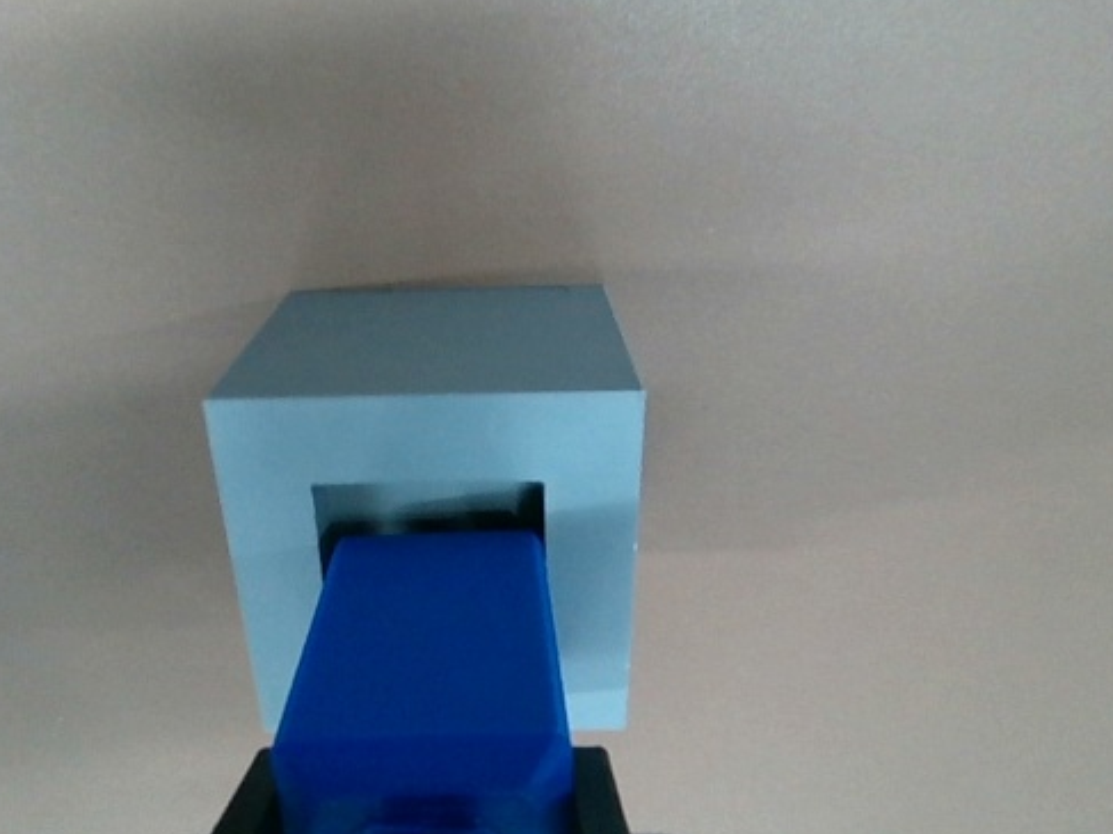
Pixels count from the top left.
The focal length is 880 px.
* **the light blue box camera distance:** 17.5 centimetres
